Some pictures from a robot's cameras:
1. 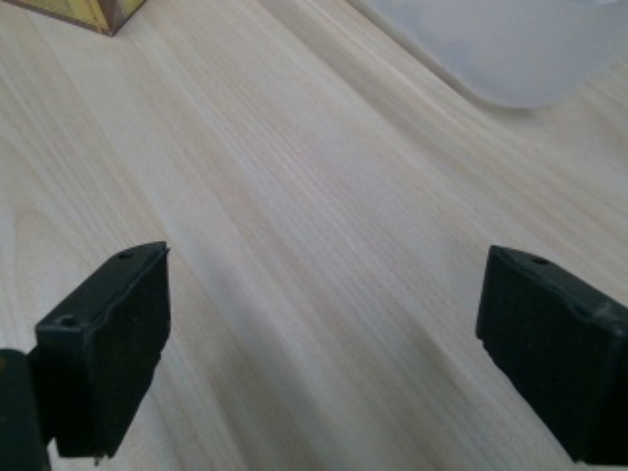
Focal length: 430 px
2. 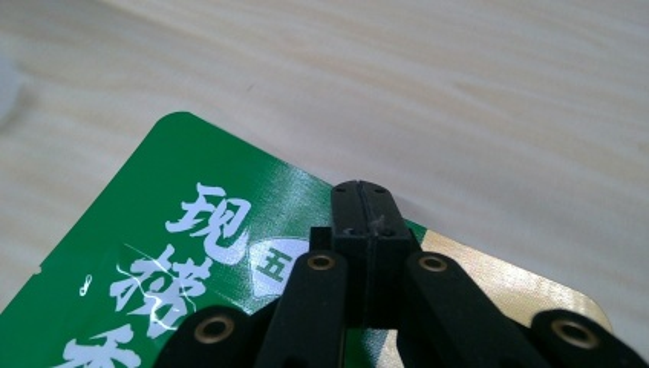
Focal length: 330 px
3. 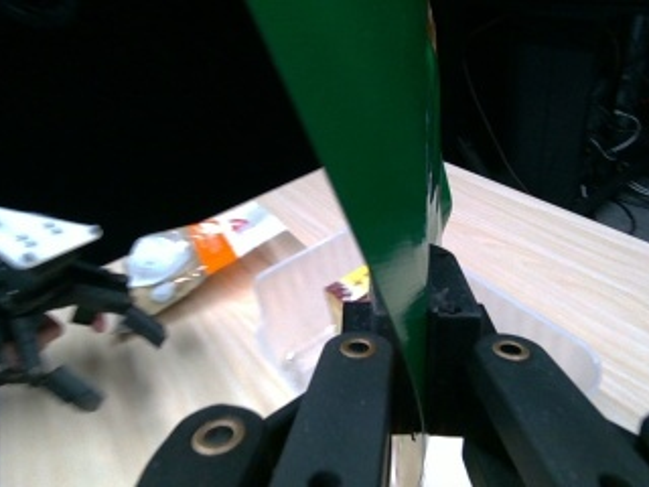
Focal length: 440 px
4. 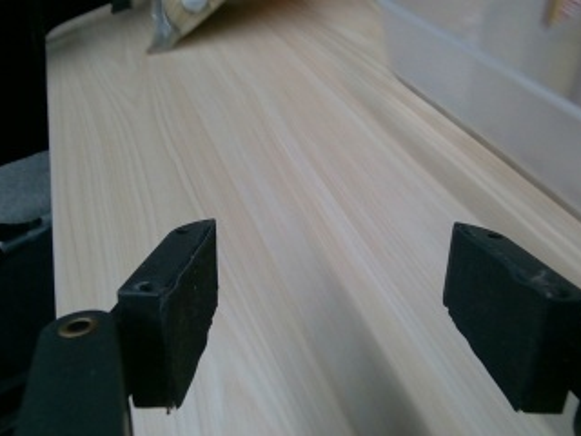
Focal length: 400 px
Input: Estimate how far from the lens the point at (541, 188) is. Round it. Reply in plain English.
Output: It's 17 cm away.
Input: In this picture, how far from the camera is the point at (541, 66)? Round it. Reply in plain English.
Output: 15 cm or so.
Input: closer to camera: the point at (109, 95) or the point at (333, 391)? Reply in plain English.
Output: The point at (333, 391) sits closer.
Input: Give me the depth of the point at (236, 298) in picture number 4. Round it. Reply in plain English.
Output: Depth: 17 cm.
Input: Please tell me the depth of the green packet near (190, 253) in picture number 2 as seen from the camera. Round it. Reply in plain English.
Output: I'd estimate 11 cm.
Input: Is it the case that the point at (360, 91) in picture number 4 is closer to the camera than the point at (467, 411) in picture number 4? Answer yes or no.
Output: no
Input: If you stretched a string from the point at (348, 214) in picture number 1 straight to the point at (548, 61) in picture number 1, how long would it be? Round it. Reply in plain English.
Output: Estimated: 10 cm.
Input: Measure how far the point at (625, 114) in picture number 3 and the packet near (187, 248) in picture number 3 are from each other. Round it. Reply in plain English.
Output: About 159 cm apart.
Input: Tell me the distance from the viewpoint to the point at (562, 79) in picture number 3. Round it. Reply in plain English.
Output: 121 cm from the camera.
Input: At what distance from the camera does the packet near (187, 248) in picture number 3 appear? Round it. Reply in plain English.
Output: The depth is 54 cm.
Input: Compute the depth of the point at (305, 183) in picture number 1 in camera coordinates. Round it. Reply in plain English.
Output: That's 14 cm.
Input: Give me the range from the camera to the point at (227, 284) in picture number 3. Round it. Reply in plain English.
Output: Somewhere near 52 cm.
